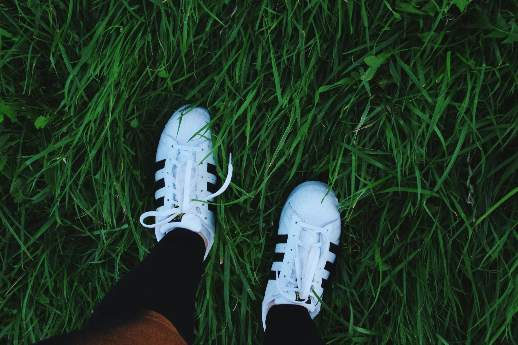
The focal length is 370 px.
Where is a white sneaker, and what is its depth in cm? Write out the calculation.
Pixel: (185, 176)
Opposite edges: (188, 107), (204, 258)
Span in the image = sqrt((204 - 188)**2 + (258 - 107)**2) = 152 px
True span ~ 24.0 cm
Distance = focal length * true span / span in the image = 370 * 24.0 / 152 = 58.4 cm
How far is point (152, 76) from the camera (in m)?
0.526
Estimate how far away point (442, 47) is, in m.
0.484
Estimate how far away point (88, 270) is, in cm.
56.9
